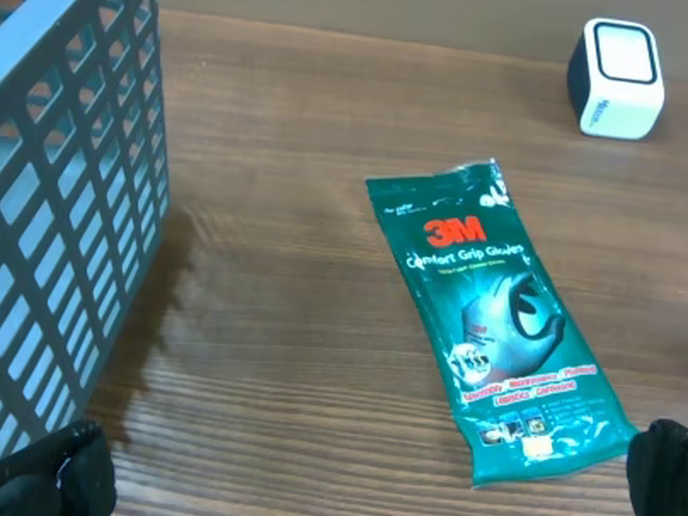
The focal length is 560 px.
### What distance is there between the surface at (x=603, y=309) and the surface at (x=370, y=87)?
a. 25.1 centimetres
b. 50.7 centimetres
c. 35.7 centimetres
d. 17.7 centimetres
c.

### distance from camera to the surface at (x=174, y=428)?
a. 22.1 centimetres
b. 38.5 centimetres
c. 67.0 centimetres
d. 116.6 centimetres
b.

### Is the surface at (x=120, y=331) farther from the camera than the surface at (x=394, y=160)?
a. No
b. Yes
a.

